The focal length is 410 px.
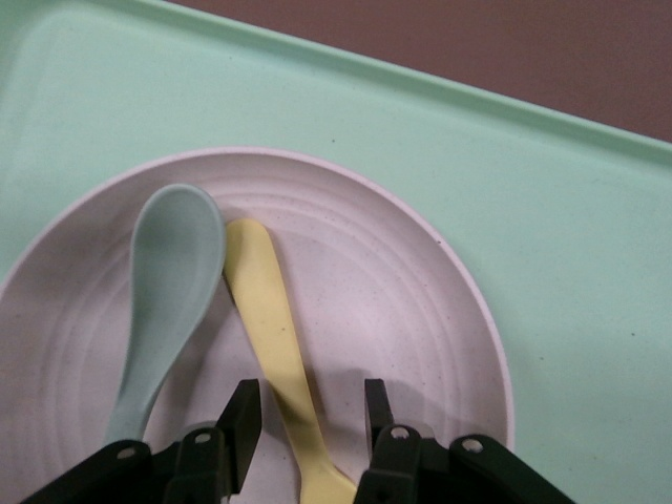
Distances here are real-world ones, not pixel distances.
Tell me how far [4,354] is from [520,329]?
0.659 feet

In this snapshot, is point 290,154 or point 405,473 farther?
point 290,154

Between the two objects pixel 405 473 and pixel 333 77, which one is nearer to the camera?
pixel 405 473

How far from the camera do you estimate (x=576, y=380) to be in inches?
6.57

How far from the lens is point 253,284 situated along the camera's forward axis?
16.4cm

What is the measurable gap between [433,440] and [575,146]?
13.7 cm

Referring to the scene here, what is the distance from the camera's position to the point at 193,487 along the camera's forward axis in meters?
0.089

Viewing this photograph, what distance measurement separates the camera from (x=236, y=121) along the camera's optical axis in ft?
0.587

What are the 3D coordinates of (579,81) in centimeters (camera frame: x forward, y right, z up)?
(17.9, 10.7, 7.7)

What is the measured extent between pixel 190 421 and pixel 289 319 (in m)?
0.060

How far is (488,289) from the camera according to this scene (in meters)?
0.171

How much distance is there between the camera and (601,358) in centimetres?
16.7

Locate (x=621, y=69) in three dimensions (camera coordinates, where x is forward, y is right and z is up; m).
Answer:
(0.180, 0.126, 0.082)

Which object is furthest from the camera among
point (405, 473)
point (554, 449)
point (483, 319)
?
point (554, 449)

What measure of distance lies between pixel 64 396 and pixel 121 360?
0.080ft

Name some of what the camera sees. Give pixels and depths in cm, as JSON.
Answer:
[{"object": "grey-green spoon", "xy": [168, 284], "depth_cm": 15.9}, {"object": "small round off-white speckled plate", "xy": [420, 305], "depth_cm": 16.8}, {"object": "small pale-yellow plastic fork", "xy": [272, 347], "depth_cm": 16.2}]

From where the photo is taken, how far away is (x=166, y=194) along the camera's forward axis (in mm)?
153

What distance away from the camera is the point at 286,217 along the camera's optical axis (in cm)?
17.4
